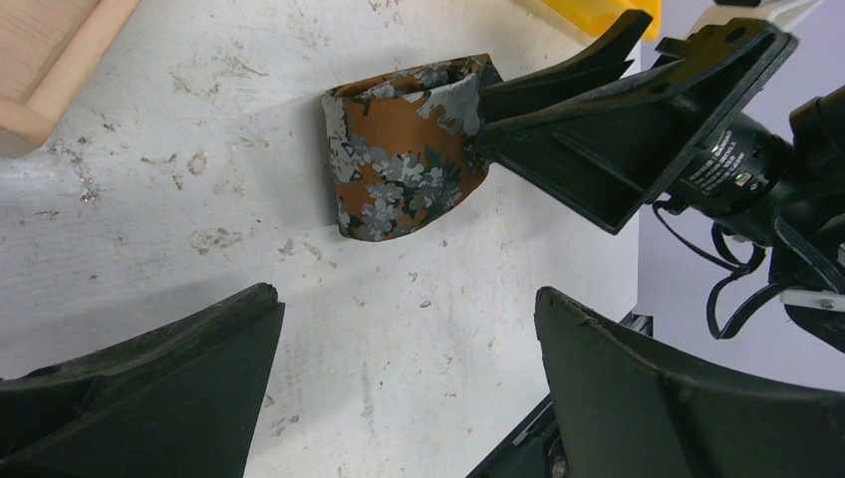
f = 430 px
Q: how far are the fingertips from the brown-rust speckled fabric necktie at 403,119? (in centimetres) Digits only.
7.4
